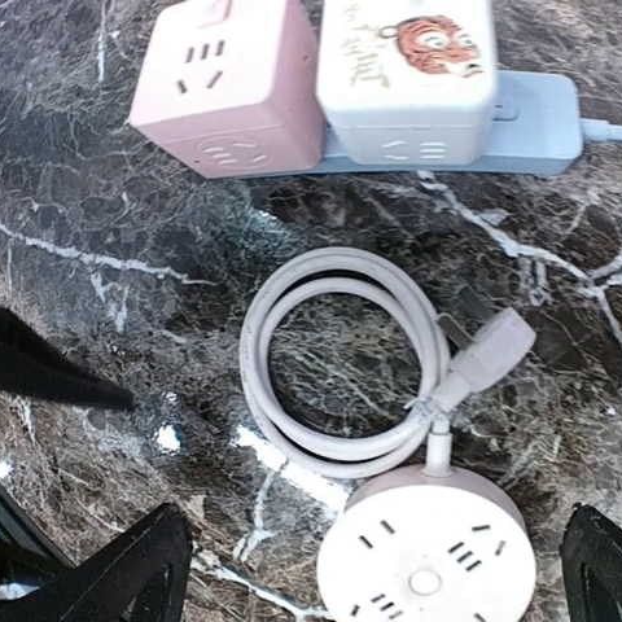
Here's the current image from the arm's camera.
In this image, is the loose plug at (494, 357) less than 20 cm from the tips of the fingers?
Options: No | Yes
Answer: Yes
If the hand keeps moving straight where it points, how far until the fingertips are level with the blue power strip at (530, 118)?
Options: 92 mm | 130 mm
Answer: 130 mm
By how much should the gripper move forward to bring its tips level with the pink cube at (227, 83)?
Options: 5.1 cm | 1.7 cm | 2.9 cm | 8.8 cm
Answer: 8.8 cm
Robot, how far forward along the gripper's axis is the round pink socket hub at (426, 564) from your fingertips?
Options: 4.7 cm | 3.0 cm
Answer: 4.7 cm
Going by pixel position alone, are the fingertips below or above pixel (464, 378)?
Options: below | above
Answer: below
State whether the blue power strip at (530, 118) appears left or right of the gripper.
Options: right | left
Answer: right
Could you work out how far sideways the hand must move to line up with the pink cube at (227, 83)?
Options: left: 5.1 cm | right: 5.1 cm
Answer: left: 5.1 cm
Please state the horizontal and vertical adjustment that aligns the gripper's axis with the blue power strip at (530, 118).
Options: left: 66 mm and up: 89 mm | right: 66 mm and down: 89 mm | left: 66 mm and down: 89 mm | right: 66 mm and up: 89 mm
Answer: right: 66 mm and up: 89 mm
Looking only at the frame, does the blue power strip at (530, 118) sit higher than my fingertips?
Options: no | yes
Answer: yes
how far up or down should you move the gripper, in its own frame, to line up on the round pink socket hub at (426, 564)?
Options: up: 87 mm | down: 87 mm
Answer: down: 87 mm
